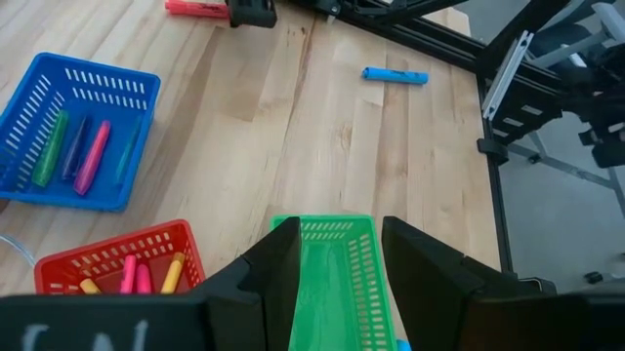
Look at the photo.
As shown by the wrist cam, the gripper reaches the blue basket seen at 81,87 in aim by moving up.
Distance from the claw tips to the red basket seen at 94,261 is estimated at 26 centimetres.
Ignoring sideways offset, the blue basket seen at 81,87 is ahead of the fingertips along the gripper's pointing direction by 26 centimetres.
The off-center distance of the blue basket seen at 81,87 from the gripper centerline is 27 centimetres to the left.
Your fingertips get to the pink marker seen at 131,259 if you move the hand 18 centimetres to the left, 11 centimetres down and 14 centimetres forward.
The approach-axis offset between the TCP and the green basket seen at 344,317 is 17 centimetres.
In the gripper's own frame, the green basket seen at 344,317's up/down displacement from the approach line is 20 centimetres down.
